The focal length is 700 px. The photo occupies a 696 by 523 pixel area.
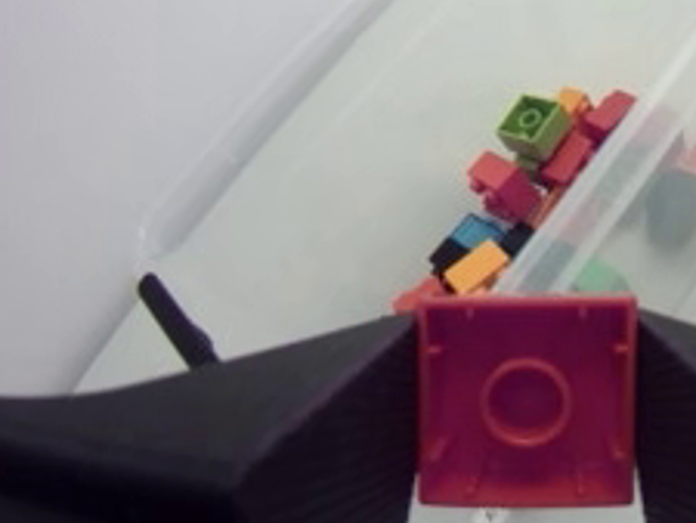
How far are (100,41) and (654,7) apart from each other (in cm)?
40.7

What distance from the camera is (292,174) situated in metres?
0.35

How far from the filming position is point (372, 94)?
1.165 ft

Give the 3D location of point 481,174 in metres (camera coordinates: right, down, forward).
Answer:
(0.075, -0.049, 0.390)

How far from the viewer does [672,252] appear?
0.29 metres

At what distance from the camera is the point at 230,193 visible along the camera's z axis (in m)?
0.34

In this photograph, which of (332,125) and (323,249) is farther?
(323,249)

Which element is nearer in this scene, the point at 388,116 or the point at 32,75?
the point at 388,116

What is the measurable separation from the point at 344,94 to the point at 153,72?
0.27 meters

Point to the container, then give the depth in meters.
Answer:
(375, 69), 0.350 meters

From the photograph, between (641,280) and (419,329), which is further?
(641,280)

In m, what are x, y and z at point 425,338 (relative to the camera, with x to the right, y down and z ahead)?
(0.011, 0.011, 0.101)

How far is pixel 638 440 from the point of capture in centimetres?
9.1

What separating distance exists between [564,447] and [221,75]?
1.777 ft

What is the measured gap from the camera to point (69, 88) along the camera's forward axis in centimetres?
51.2

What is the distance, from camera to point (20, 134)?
0.50 meters

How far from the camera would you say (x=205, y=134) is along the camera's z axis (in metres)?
0.60

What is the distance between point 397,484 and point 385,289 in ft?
1.05
